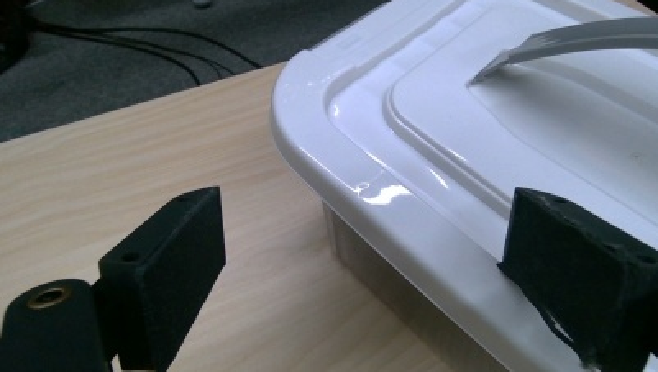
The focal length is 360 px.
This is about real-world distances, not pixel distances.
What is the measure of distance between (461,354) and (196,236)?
176mm

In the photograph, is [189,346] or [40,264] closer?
[189,346]

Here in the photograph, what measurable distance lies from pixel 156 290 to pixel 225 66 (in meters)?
1.341

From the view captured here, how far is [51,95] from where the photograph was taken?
118.9 cm

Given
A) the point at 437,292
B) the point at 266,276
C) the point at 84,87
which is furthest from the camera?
the point at 84,87

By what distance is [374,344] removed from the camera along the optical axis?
211 mm

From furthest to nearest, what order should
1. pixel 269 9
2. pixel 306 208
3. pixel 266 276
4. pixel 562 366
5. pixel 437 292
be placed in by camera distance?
pixel 269 9 > pixel 306 208 > pixel 266 276 > pixel 437 292 > pixel 562 366

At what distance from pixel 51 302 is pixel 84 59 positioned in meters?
1.553

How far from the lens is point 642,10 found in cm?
38.6

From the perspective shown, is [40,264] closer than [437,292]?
No

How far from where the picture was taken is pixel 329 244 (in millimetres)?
244

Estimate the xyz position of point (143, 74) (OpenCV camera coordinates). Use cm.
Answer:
(-64.8, -39.0, 125.2)

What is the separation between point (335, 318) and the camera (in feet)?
0.717

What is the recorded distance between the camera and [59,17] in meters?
1.409

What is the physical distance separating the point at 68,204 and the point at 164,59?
1.204 m

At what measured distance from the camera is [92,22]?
4.595 ft

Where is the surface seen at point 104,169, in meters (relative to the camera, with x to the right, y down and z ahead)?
(-0.173, -0.013, 0.275)

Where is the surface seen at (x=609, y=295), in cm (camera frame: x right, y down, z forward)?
(4.9, 1.9, 6.1)

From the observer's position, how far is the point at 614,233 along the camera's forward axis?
0.217 feet

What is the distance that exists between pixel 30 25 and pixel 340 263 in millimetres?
1745

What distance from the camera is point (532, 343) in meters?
0.088

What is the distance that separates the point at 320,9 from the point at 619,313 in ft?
5.195
